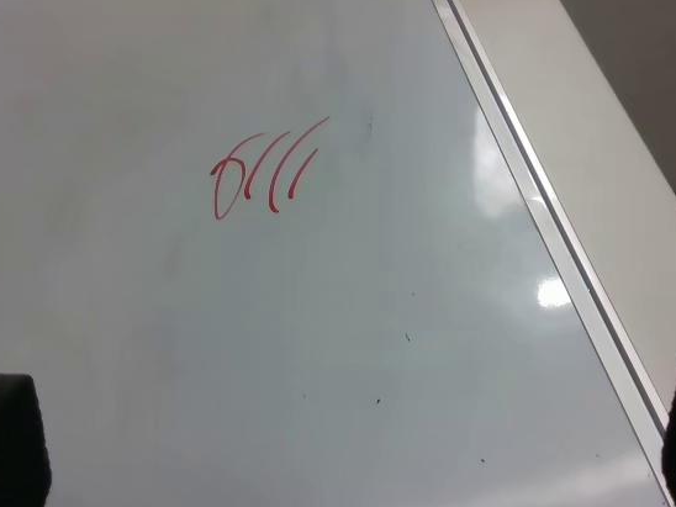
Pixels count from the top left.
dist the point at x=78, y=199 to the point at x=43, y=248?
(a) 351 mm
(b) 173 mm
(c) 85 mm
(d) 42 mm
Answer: (d)
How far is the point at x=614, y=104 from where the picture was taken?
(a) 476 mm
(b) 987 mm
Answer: (a)
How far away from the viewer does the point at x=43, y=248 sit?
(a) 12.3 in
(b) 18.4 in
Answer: (b)
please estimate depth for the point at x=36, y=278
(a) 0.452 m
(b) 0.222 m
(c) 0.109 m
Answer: (a)
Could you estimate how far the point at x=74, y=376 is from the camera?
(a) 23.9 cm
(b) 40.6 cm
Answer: (b)
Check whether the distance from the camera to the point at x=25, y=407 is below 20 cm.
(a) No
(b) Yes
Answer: (b)
